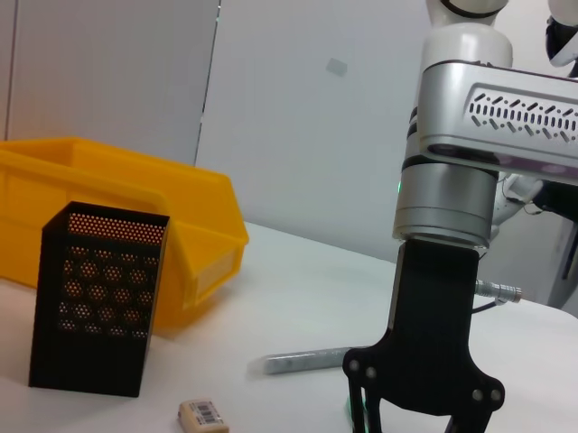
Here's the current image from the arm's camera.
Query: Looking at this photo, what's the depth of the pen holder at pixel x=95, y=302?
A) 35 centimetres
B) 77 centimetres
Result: A)
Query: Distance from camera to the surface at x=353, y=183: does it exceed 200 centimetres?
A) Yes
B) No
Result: B)
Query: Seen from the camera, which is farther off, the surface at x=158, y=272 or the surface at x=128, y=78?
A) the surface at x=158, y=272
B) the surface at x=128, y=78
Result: B)
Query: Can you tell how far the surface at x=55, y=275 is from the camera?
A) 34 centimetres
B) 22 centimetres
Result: A)
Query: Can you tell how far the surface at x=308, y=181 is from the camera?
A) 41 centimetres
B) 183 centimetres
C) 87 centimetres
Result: C)
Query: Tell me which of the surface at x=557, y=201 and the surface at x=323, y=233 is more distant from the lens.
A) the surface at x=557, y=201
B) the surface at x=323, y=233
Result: A)
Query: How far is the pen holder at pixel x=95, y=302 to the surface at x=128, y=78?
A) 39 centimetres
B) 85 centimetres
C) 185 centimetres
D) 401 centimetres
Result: A)
